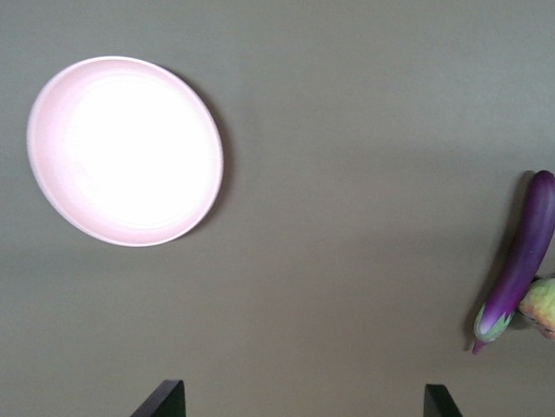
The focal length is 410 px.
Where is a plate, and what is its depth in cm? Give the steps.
Position in the image: (125, 144)
Opposite edges: (27, 151), (221, 151)
Size in pixels = 221 − 27 = 194 px
True size ≈ 19.8 cm
Depth = focal length × true size / size in pixels = 410 × 19.8 / 194 = 41.8 cm
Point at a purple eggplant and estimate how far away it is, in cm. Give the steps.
Position in the image: (531, 243)
Opposite edges: (488, 342), (554, 177)
Size in pixels = √((554 − 488)² + (342 − 177)²) = 178 px
True size ≈ 22.0 cm
Depth = focal length × true size / size in pixels = 410 × 22.0 / 178 = 50.7 cm
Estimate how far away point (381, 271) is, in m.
0.523
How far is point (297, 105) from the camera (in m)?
0.454
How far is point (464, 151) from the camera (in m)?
0.486
